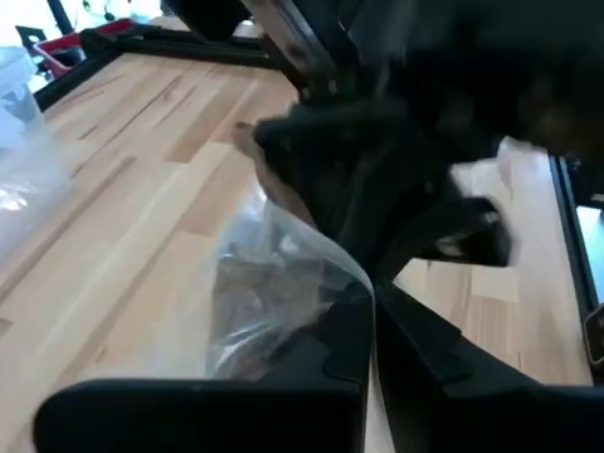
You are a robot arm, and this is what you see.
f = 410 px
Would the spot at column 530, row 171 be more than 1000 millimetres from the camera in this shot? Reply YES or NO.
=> NO
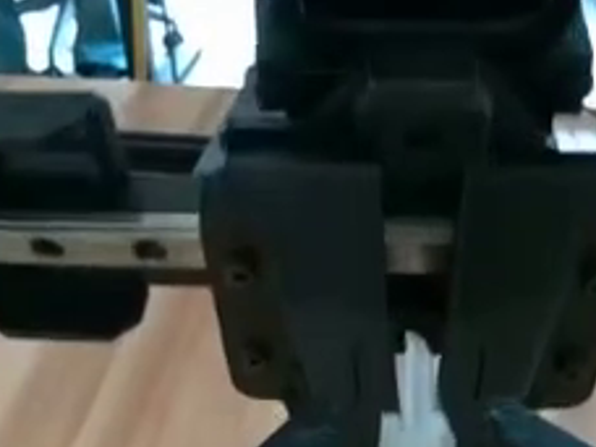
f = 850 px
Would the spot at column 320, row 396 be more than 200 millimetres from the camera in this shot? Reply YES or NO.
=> NO
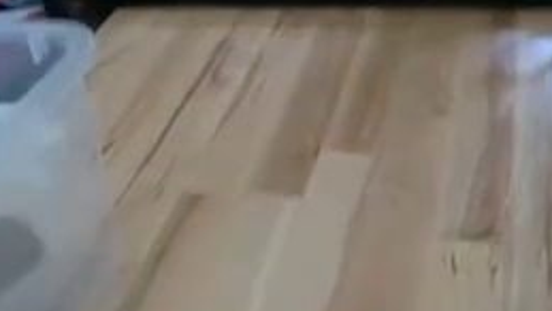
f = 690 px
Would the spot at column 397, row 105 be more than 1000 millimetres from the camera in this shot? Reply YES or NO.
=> NO
